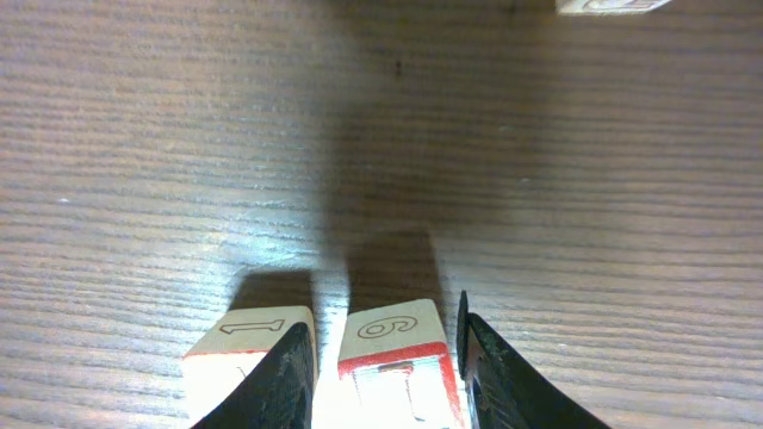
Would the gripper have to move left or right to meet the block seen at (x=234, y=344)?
left
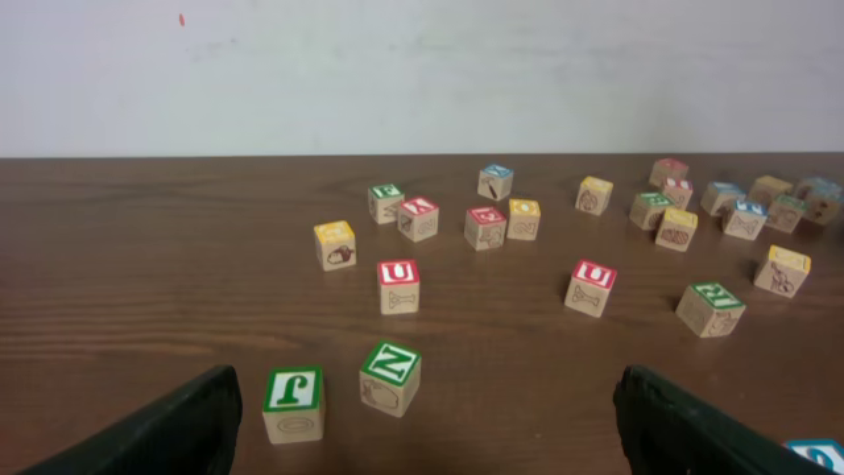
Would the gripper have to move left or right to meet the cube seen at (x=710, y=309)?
right
